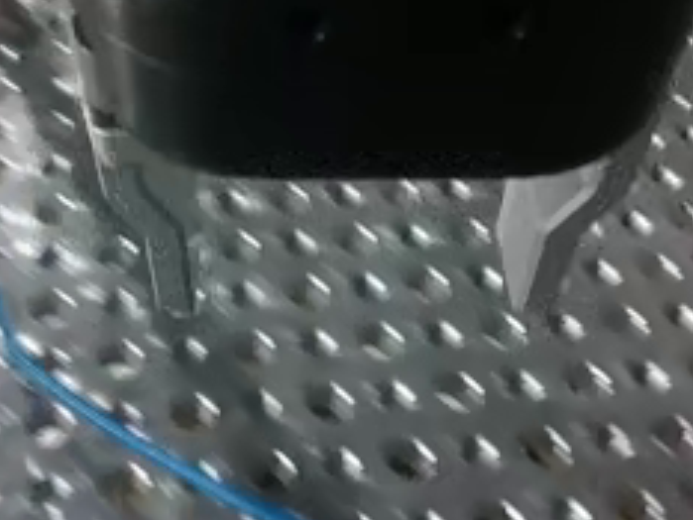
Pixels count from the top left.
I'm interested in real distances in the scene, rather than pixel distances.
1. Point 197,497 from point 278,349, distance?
3.7 cm
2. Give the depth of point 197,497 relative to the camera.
17.3 cm
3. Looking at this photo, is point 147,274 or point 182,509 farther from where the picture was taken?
point 147,274
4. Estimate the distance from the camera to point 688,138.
25.6 cm
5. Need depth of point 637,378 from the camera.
20.2 cm
